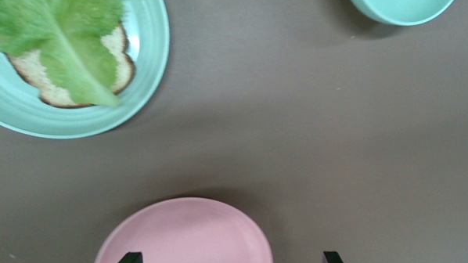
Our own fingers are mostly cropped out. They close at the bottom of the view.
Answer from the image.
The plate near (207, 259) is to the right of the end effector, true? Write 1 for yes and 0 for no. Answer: 0
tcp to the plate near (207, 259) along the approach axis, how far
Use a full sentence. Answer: Depth-wise, along the approach, the plate near (207, 259) lies in front of the fingers by 0.197 metres.
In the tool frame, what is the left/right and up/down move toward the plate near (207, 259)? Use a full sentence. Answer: To line the gripper up with the plate near (207, 259) in its own frame, it should move 0.045 metres left and 0.097 metres down.
